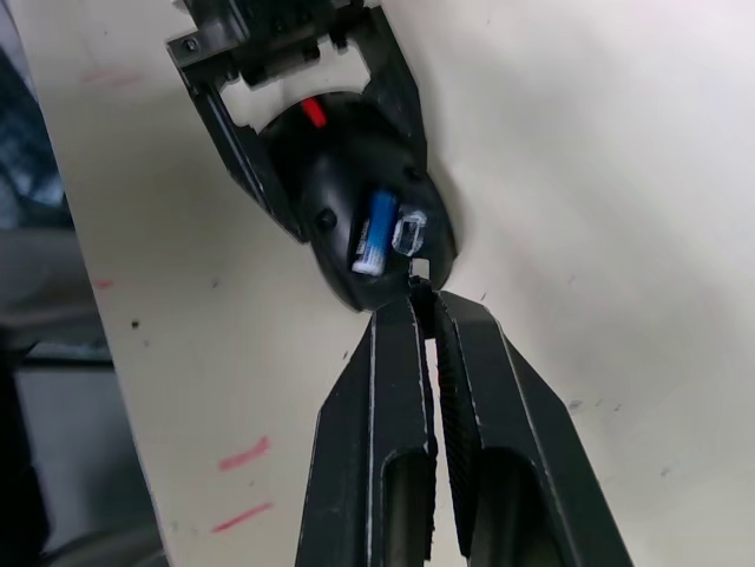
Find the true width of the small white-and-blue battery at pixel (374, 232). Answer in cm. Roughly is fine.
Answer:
1 centimetre
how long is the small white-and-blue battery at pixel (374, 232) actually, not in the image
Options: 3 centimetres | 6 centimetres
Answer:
3 centimetres
